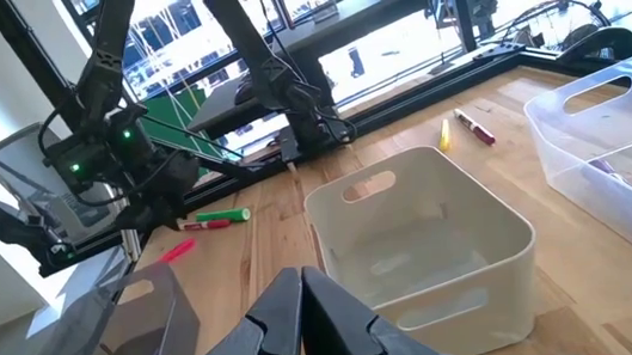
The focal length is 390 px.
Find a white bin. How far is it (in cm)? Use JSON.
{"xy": [428, 245], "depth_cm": 37.9}
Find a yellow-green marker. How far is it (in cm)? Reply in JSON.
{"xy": [233, 214], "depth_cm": 62.7}
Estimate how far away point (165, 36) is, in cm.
321.2
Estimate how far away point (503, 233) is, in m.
0.275
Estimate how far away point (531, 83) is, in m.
0.572
